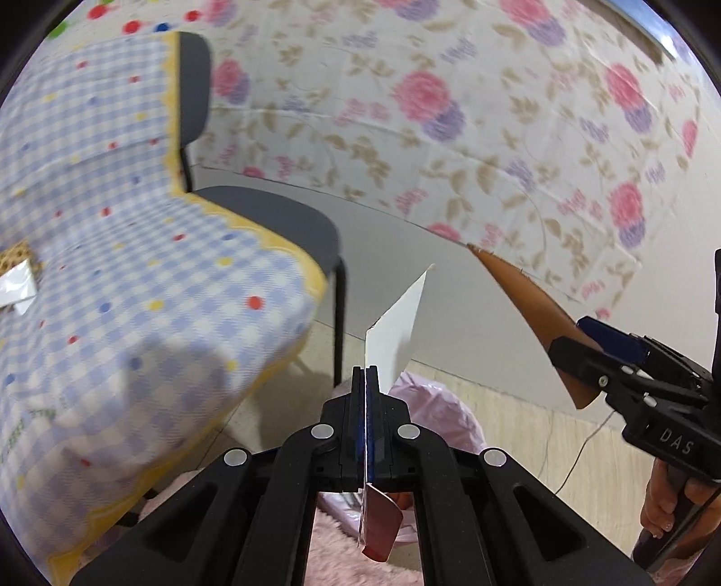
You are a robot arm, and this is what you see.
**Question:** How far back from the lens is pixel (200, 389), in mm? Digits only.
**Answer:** 179

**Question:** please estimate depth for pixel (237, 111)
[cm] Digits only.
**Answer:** 51.7

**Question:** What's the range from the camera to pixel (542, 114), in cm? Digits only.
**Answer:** 34.6

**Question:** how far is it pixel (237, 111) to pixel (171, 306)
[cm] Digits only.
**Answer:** 60.0

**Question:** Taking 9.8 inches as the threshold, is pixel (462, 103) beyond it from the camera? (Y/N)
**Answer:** Y

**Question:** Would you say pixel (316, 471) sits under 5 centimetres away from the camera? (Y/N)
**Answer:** N

